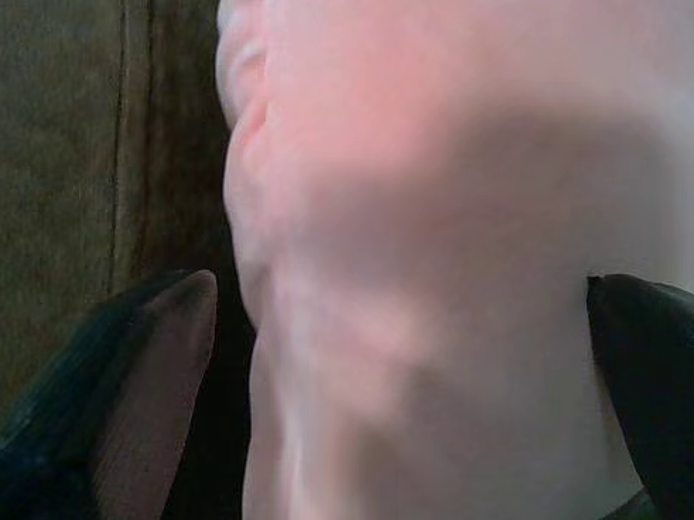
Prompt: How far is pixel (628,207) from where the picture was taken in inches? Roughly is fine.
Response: 4 in

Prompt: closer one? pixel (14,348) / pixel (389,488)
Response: pixel (389,488)

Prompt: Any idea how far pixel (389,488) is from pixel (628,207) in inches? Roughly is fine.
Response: 3 in

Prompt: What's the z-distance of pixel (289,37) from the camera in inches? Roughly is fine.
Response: 5 in

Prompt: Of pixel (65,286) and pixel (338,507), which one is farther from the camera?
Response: pixel (65,286)

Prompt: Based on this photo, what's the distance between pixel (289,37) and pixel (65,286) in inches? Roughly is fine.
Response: 3 in

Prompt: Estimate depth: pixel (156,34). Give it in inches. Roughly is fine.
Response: 6 in

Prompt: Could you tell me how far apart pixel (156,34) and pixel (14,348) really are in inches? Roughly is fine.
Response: 4 in

